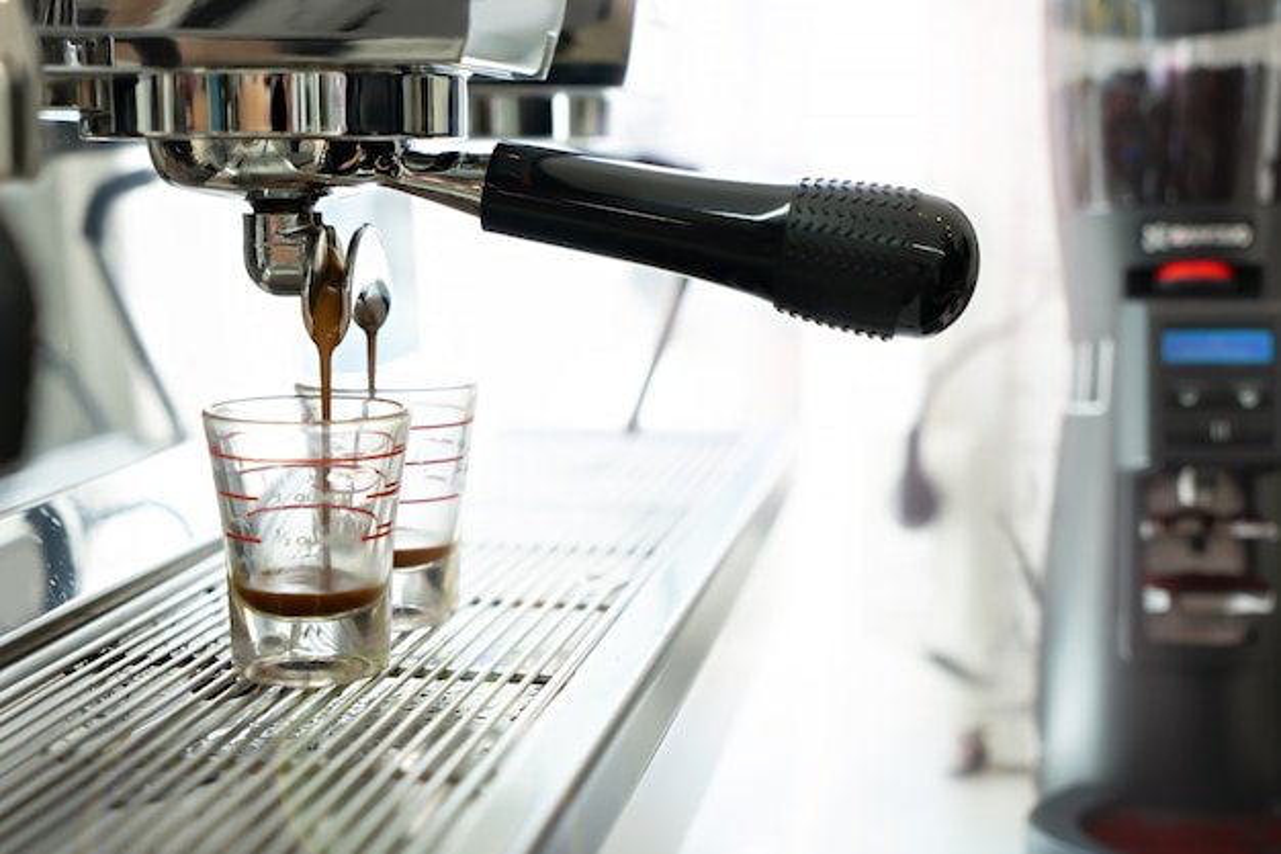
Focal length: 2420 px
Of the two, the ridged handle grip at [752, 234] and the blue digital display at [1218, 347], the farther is the blue digital display.
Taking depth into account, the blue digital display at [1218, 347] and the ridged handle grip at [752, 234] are 597 millimetres apart.
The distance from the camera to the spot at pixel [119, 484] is 744 millimetres.
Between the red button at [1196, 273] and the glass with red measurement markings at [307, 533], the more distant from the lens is the red button.
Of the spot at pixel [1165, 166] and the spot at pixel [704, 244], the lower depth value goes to the spot at pixel [704, 244].
